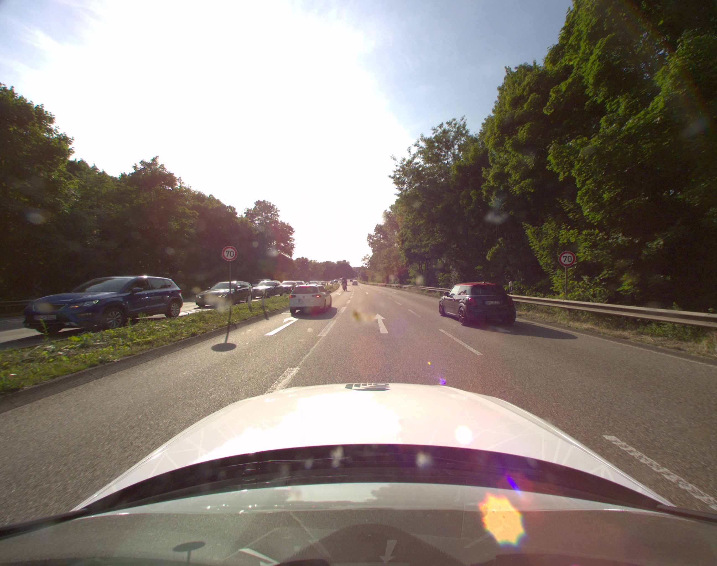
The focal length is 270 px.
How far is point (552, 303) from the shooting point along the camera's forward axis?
10.3 meters

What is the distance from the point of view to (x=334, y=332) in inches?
328

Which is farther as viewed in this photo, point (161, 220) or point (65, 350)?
point (161, 220)

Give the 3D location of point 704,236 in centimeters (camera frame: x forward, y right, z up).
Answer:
(966, 1227, 160)

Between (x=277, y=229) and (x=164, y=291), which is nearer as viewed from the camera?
(x=164, y=291)

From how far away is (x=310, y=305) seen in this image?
12.2 meters

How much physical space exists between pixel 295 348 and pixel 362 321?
4.36 metres

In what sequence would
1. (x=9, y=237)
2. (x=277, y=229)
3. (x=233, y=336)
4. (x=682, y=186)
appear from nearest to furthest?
(x=233, y=336) < (x=682, y=186) < (x=9, y=237) < (x=277, y=229)

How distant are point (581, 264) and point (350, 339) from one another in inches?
435

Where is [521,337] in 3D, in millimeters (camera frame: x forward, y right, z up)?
(6989, 4123, -1445)

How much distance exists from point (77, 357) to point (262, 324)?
5.44 metres

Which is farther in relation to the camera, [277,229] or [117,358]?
[277,229]

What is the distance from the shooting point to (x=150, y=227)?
85.5ft

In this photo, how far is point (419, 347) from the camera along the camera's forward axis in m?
6.16

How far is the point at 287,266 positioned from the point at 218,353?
6196 centimetres

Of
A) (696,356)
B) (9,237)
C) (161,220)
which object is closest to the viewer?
(696,356)

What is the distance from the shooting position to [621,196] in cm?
1135

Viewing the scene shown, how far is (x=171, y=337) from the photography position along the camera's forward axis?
6804 millimetres

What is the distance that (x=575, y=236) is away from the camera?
10770 mm

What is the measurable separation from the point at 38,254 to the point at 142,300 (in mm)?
22862

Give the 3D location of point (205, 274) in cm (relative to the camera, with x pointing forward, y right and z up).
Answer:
(4090, -2403, 103)

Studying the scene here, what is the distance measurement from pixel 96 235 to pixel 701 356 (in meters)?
29.6

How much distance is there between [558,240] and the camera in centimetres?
1283
